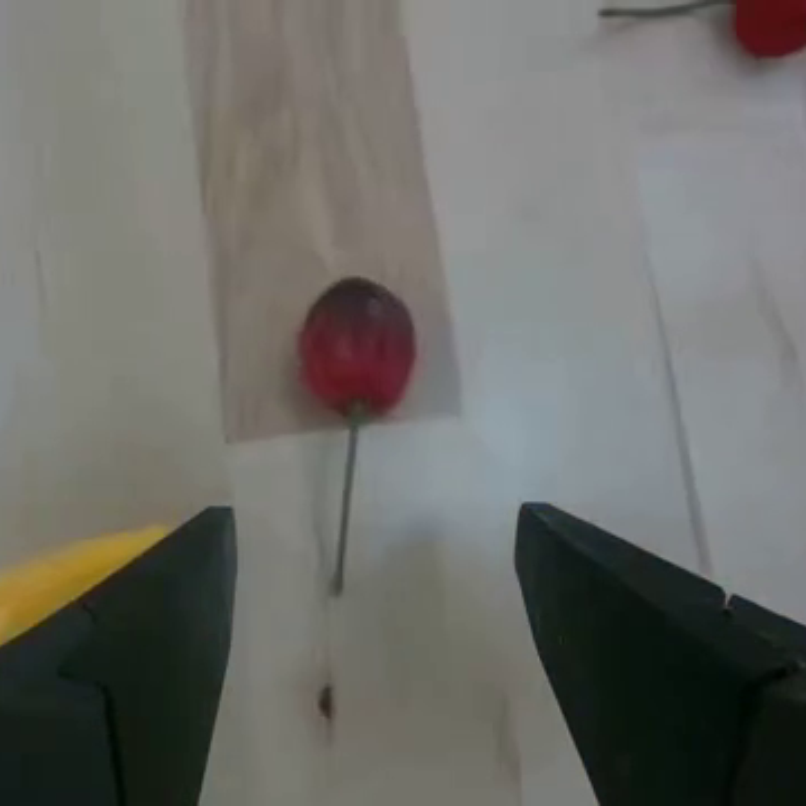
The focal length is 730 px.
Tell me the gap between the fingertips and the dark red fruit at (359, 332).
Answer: 0.037 m.
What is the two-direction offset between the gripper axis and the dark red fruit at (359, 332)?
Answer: 0.002 m left; 0.023 m up.
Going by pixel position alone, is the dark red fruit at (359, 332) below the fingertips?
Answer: No.
